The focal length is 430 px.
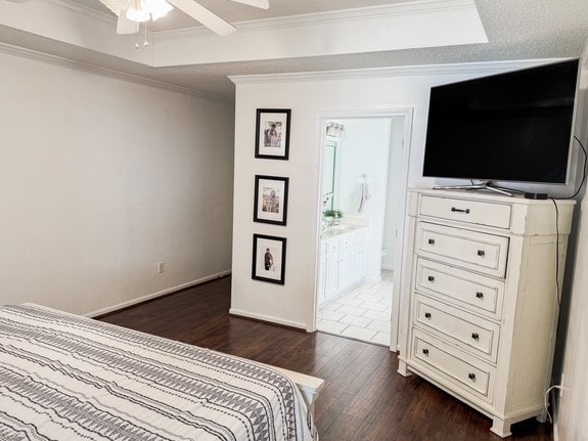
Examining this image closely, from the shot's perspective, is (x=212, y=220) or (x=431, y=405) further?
(x=212, y=220)

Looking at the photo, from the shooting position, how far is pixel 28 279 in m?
3.66

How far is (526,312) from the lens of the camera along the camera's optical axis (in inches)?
96.9

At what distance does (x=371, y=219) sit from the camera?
20.2 ft

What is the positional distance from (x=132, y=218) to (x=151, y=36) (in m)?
1.83

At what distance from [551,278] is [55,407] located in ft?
8.56

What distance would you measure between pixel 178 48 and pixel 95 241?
198cm

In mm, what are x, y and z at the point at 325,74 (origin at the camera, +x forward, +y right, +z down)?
(3712, 276, -1269)

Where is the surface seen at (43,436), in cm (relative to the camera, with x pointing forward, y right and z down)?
(139, -81, 70)

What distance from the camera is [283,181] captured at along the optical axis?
13.4ft

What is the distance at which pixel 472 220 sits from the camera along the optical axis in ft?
8.62

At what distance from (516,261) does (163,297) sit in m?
3.84

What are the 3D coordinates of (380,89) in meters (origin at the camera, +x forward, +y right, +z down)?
(3.57, 0.73, -1.10)

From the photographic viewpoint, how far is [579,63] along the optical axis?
2336 mm

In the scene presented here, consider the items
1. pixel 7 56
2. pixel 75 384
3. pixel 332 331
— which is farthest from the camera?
pixel 332 331

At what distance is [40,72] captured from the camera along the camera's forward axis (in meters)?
3.58

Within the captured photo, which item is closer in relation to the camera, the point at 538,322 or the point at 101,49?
the point at 538,322

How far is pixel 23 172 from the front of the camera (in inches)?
139

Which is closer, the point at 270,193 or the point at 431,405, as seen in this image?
the point at 431,405

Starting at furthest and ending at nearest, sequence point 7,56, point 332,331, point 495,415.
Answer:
point 332,331
point 7,56
point 495,415

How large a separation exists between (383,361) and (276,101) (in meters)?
2.50

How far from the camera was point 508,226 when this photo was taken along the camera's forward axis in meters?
2.41

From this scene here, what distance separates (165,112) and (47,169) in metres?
1.48
